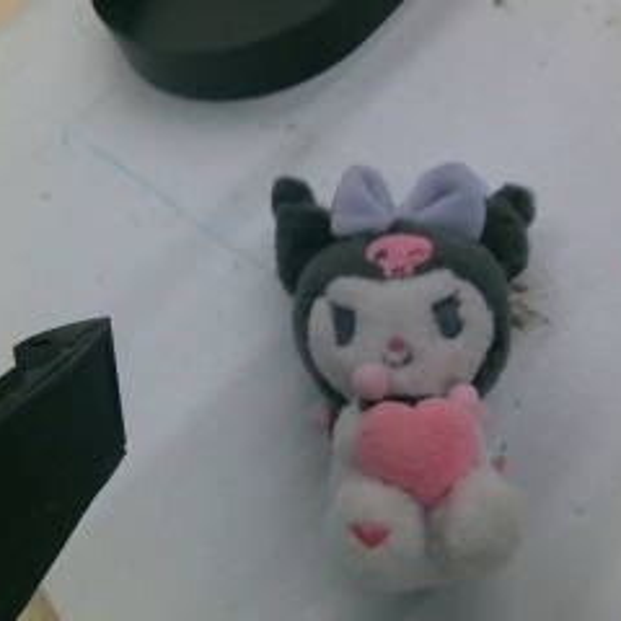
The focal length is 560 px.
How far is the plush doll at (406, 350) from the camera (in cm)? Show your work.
Real size: about 10.8 cm
Edges: (402, 204), (413, 589)
Apparent size = sqrt((413 - 402)^2 + (589 - 204)^2) = 385 px
Depth = focal length * real size / apparent size = 560 * 10.8 / 385 = 15.7 cm
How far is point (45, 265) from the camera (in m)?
0.247
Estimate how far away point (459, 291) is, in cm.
15.1
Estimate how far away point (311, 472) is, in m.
0.189
